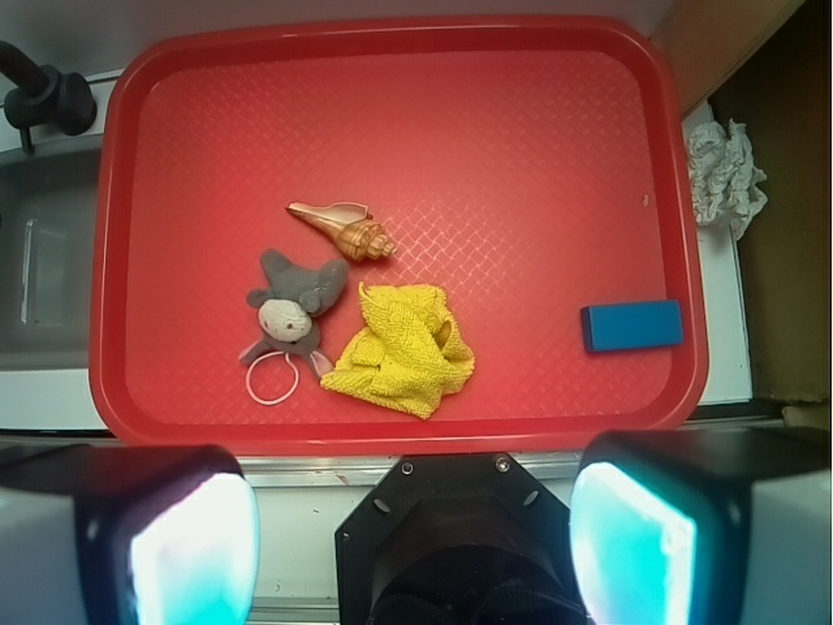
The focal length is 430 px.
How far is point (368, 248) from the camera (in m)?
0.274
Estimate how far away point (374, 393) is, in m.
0.268
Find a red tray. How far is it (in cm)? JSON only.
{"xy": [392, 39], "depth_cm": 29.7}
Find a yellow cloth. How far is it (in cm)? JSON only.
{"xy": [397, 344], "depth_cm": 25.7}
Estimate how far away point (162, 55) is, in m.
0.293
